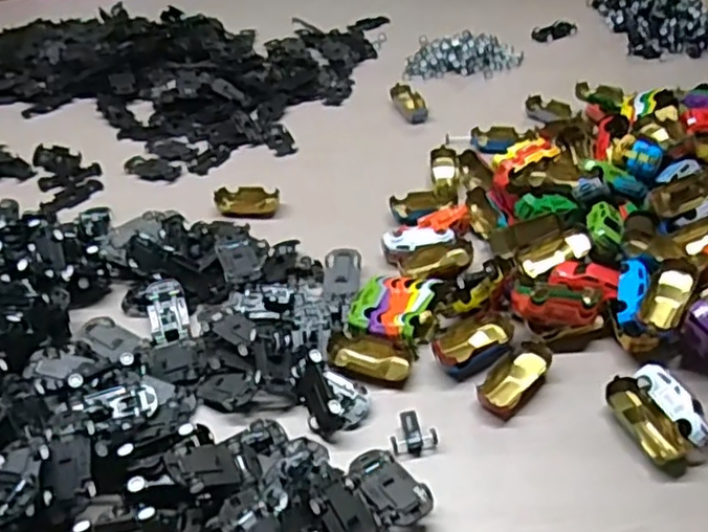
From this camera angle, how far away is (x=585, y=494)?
1.461 ft

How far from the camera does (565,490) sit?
0.450 m

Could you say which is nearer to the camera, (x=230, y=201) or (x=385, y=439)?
(x=385, y=439)

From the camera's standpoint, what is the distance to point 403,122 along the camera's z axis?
2.605ft

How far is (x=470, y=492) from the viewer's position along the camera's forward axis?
0.449 m

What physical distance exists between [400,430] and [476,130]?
388 mm

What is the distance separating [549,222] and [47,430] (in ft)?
1.404

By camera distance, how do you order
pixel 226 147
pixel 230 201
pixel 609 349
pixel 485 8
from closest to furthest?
pixel 609 349
pixel 230 201
pixel 226 147
pixel 485 8

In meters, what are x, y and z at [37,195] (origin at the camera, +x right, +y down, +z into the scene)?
(-0.332, -0.074, 0.726)

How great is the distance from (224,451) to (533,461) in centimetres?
20.5

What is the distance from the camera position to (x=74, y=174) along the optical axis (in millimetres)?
752

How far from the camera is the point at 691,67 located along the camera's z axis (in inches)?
33.70

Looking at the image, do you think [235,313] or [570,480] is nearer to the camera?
[570,480]

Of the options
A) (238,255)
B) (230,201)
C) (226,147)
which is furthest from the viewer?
(226,147)

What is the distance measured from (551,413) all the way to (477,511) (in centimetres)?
9.8

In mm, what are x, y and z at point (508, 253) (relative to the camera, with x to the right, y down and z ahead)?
(133, -10, 596)

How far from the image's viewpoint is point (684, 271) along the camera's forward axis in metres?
0.526

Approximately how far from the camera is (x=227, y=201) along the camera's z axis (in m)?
0.681

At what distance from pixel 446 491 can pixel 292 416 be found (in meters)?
0.120

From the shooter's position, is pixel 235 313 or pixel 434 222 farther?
pixel 434 222

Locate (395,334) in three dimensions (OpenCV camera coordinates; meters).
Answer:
(0.031, 0.052, 0.521)

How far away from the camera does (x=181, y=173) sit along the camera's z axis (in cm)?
73.9

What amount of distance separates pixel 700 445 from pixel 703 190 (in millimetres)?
262
